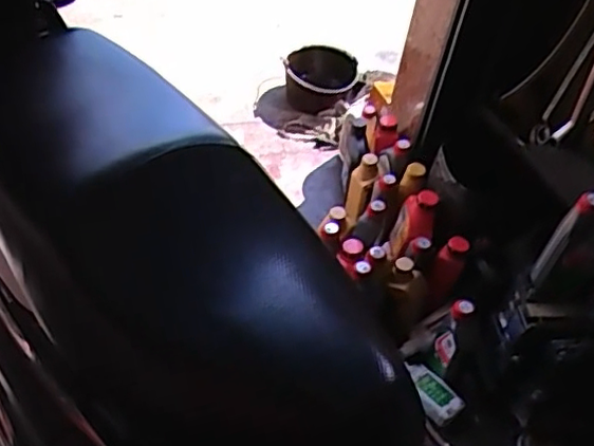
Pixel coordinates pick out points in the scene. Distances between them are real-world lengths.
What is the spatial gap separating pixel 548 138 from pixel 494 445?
701 mm

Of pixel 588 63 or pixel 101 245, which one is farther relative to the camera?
pixel 588 63

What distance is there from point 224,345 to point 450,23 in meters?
1.136

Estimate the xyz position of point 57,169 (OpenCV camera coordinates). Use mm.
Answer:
(-302, -67, 794)

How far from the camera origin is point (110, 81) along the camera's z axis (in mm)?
820

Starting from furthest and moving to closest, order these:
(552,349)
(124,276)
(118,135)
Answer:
(552,349), (118,135), (124,276)

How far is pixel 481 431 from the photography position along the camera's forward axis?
1.478m

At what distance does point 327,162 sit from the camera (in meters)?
2.054

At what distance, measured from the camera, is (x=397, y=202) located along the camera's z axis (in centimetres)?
174.0

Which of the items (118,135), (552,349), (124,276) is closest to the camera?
(124,276)

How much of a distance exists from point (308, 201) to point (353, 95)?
553 mm

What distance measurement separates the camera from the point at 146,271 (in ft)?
2.375

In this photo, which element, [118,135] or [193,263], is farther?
[118,135]

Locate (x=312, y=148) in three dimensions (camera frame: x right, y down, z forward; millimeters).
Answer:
(43, -236, 2148)

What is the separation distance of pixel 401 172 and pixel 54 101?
3.638 feet

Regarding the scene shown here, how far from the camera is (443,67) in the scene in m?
1.676

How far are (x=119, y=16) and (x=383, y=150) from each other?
140.7cm

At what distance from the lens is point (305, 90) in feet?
7.668

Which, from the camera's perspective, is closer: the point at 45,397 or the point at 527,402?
the point at 45,397

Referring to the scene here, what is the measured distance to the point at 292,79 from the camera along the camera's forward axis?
2326mm

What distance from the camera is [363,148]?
6.283 feet

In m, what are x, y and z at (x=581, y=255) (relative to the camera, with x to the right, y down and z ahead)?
(0.558, 0.070, 1.345)

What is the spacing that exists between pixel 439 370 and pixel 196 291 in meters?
0.952
